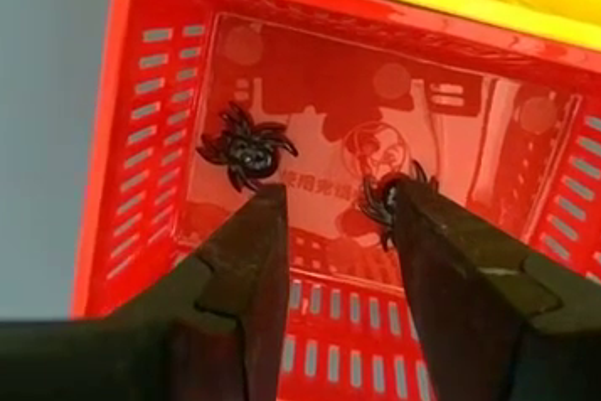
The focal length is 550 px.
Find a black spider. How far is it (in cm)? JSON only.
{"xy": [246, 144], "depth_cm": 18.8}
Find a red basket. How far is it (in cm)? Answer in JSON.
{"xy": [586, 144], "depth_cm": 17.4}
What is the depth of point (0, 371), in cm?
3.4
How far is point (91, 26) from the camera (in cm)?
19.0
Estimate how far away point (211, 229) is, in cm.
19.9
